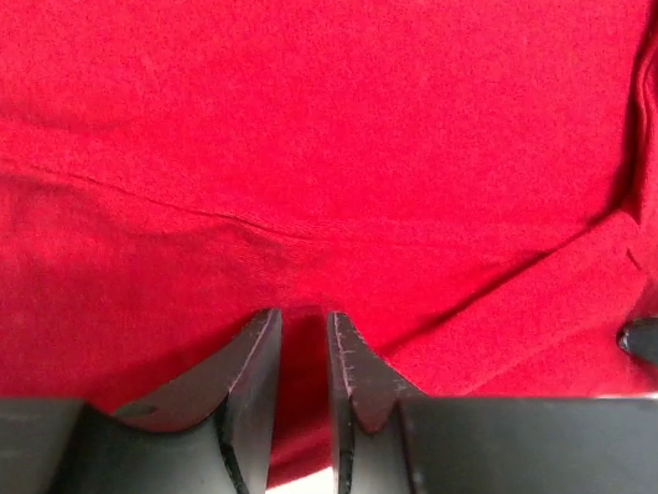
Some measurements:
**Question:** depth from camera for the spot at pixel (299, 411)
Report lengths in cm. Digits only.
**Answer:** 15.0

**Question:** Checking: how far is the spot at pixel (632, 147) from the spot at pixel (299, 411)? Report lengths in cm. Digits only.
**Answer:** 18.4

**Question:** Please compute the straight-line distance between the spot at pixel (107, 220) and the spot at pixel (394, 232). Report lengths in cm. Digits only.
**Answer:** 8.7

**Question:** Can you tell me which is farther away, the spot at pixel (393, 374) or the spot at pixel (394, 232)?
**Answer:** spot at pixel (394, 232)

